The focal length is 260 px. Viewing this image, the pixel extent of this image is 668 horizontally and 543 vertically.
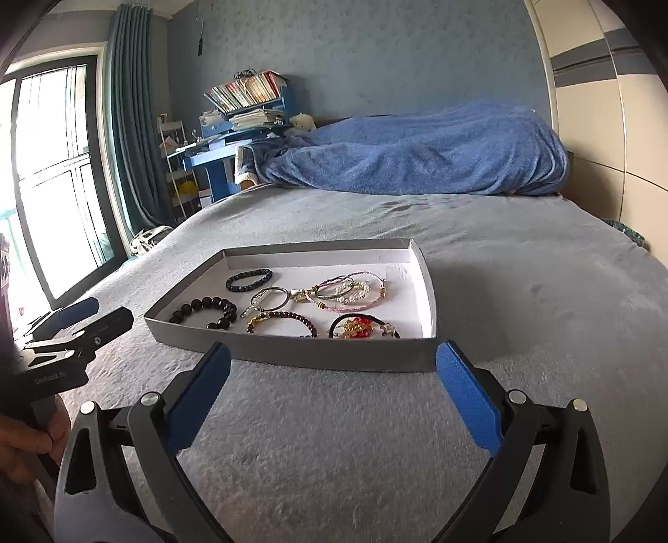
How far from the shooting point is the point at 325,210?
66.1 cm

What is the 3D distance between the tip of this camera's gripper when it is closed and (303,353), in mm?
71

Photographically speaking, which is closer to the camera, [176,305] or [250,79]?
[176,305]

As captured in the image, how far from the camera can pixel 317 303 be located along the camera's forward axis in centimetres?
28.3

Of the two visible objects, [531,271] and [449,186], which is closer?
[531,271]

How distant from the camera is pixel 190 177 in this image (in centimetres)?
197.3

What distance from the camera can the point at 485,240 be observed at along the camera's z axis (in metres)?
0.398

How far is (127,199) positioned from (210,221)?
148.7 centimetres

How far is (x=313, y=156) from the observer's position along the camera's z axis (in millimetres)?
994

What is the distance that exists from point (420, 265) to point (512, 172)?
717mm

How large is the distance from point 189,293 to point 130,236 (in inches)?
75.75

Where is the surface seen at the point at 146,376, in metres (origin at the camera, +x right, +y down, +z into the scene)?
(-0.188, 0.104, 0.198)

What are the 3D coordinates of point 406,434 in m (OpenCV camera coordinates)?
(0.049, 0.104, 0.138)

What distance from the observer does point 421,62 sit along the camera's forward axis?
119.1 centimetres

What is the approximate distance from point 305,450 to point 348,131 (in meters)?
1.265

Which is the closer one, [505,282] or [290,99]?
[505,282]

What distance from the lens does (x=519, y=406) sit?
5.7cm

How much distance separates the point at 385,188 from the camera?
88.8 centimetres

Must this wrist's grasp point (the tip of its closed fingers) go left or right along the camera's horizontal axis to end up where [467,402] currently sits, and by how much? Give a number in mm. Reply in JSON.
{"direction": "right", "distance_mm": 49}

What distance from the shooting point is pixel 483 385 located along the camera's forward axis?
0.072m

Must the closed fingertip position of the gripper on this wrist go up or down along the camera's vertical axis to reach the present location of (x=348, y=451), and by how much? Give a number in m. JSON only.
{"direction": "down", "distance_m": 0.075}

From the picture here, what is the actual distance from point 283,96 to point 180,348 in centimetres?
175.6

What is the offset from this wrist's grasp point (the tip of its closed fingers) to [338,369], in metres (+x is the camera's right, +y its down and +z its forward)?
(0.005, 0.040, 0.067)

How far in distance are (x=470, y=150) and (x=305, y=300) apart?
0.858 metres

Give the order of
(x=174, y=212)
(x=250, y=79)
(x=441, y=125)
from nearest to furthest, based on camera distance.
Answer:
(x=441, y=125)
(x=250, y=79)
(x=174, y=212)

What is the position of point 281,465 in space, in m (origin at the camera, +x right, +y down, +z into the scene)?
(-0.031, 0.120, 0.127)

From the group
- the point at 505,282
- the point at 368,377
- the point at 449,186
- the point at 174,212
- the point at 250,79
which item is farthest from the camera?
the point at 174,212
